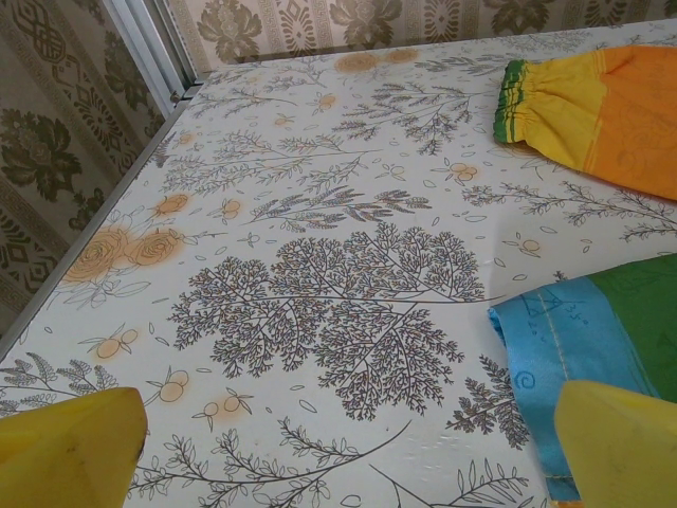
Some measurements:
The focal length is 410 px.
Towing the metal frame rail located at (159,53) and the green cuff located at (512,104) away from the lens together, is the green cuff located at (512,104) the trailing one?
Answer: yes
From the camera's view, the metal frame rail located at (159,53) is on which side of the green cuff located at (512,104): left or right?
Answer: left
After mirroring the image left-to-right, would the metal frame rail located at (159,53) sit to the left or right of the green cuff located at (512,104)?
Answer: right
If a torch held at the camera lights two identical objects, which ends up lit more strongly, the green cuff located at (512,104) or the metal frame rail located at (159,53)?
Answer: the green cuff
